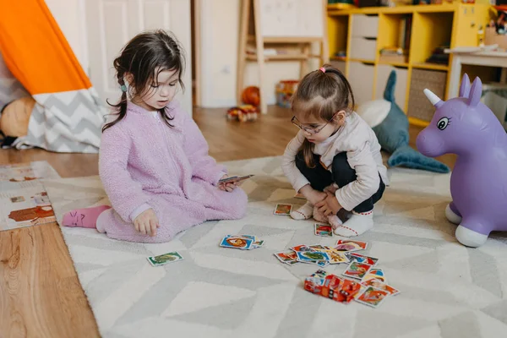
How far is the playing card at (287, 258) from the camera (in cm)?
137.0
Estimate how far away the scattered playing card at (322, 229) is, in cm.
158.8
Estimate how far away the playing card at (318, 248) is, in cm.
143.4
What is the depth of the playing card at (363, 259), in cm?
136.8
